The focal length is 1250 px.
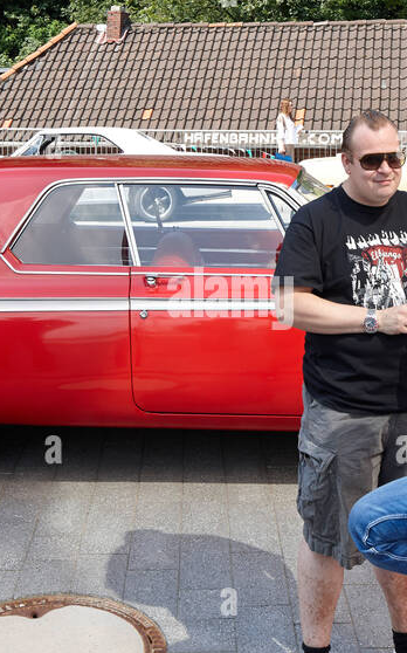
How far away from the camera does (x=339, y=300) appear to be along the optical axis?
4.01 m

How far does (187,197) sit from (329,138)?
50.2ft

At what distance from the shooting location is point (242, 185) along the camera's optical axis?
6.31 metres

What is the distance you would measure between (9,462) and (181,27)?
22346 mm

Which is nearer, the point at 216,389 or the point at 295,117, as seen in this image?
the point at 216,389

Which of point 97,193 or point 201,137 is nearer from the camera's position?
point 97,193

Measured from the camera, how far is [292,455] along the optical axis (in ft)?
22.7

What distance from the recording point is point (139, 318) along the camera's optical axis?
599cm

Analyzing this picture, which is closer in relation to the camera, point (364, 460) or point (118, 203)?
point (364, 460)

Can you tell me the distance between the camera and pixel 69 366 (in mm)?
6020

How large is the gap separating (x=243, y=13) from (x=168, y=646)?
3190cm

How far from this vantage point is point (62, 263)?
6.17 m

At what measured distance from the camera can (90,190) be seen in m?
6.30

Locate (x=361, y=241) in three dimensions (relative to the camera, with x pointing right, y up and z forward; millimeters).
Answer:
(514, 274, 4036)

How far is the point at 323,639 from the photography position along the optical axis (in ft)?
13.1

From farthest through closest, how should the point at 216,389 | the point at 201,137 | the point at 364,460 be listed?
the point at 201,137 > the point at 216,389 > the point at 364,460

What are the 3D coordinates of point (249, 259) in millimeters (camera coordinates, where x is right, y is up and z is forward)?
(228, 331, 6150)

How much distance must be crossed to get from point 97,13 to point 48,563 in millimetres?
49024

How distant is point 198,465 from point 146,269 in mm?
1240

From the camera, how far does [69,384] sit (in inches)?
238

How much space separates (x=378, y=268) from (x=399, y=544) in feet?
3.78

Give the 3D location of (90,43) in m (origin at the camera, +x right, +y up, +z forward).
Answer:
(-2.46, 6.16, 27.39)

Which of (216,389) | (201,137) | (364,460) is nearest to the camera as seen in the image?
(364,460)
